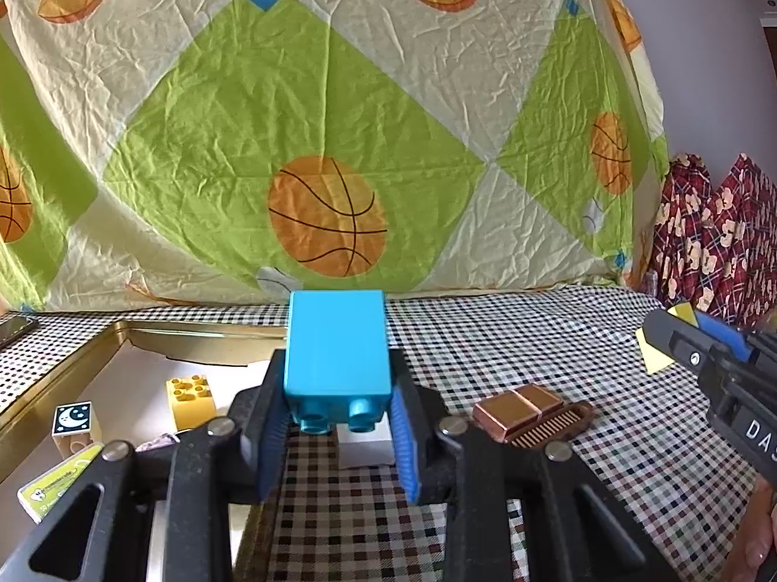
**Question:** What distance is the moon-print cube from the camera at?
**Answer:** about 17.9 centimetres

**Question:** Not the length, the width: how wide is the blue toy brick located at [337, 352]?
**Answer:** about 3.1 centimetres

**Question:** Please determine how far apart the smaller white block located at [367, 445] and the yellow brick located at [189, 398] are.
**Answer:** about 12.4 centimetres

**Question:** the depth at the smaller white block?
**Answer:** about 20.8 centimetres

